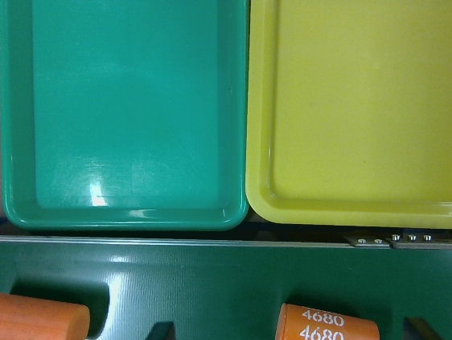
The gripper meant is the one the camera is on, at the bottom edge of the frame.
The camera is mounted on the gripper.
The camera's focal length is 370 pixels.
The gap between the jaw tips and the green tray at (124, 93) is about 32.6 centimetres.
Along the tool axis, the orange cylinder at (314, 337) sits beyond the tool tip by 14.3 centimetres.
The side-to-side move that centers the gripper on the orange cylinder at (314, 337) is 3.3 centimetres to the right.
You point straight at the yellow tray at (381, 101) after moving 11.6 centimetres to the right and 12.8 centimetres up.
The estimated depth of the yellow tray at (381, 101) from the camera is 39.2 centimetres.
